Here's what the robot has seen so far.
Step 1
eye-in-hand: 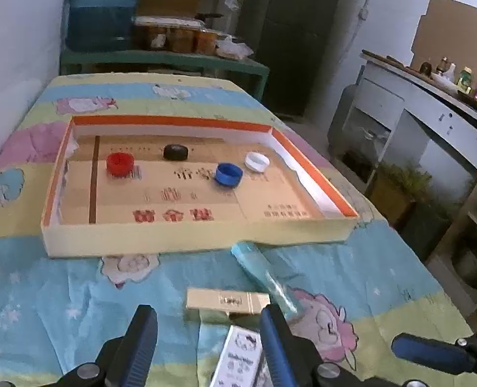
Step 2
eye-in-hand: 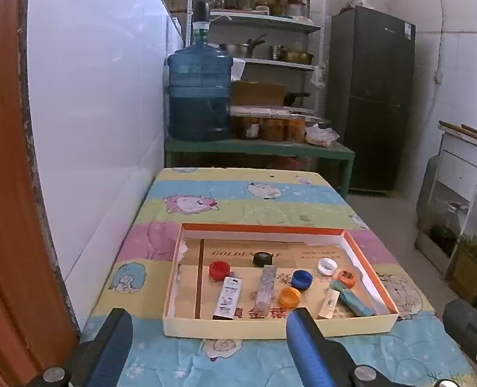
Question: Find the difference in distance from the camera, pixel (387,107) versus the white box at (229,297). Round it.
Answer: Approx. 173 cm

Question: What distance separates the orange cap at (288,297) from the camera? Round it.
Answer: Approx. 39 cm

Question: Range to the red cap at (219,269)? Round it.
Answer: Approx. 42 cm

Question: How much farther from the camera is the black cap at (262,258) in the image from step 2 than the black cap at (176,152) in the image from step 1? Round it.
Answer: 11 cm

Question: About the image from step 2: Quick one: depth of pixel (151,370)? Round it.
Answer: Approx. 27 cm

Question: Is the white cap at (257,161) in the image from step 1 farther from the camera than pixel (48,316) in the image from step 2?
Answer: Yes

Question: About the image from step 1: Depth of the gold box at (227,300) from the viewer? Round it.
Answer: Approx. 20 cm

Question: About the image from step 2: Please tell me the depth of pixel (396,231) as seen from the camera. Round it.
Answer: Approx. 178 cm

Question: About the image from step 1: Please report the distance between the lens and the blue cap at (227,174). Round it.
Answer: Approx. 35 cm

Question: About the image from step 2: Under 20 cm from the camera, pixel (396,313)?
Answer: No

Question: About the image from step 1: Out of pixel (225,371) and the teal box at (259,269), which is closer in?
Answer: Pixel (225,371)

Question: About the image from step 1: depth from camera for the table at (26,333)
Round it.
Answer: Approx. 14 cm

